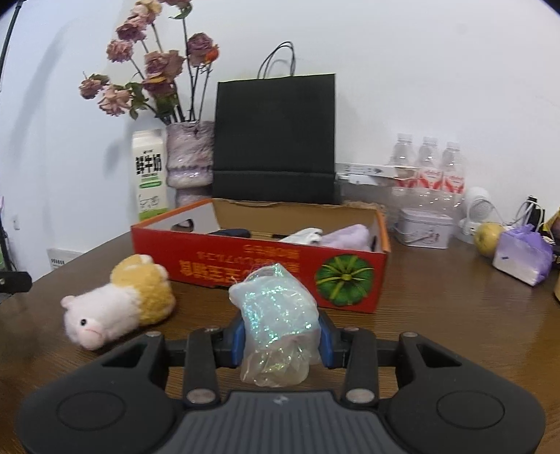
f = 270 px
**Question:** From this vantage point, how far off is the tin @ (423,227)? Use inches. A rough figure will do. Write numbers in words.
**Answer:** Eighteen inches.

**Question:** What's the spatial distance between the apple @ (489,238) and the point at (301,260)? Use inches. A rough figure will do. Write numbers in words.
**Answer:** Sixteen inches.

**Question:** depth of the red cardboard box @ (245,250)
Use inches. A rough figure will do. Write numbers in words.
**Answer:** Eleven inches.

**Question:** Measure the black paper bag @ (274,137) to the tin @ (423,227), straight line. Use inches. A rough figure will do. Write numbers in words.
**Answer:** Thirteen inches.

**Question:** How far away from the viewer does the black paper bag @ (274,137) sit? Use inches. A rough figure will do. Write numbers in words.
**Answer:** Twenty inches.

**Question:** I want to know how far the point at (193,226) is from the camera. Use inches. A rough figure will do. Write numbers in words.
**Answer:** Nineteen inches.

